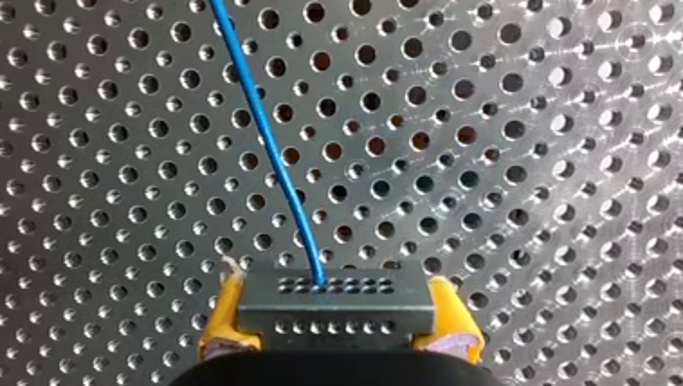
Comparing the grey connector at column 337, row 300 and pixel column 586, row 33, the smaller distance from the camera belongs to the grey connector at column 337, row 300.
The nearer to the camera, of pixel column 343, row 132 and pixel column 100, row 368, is pixel column 343, row 132.
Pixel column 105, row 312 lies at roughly 28.3 cm from the camera.
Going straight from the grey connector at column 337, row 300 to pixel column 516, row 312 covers 17.7 cm.
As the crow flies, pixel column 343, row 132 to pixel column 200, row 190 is 7.5 cm.
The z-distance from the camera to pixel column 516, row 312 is 26.3 cm.
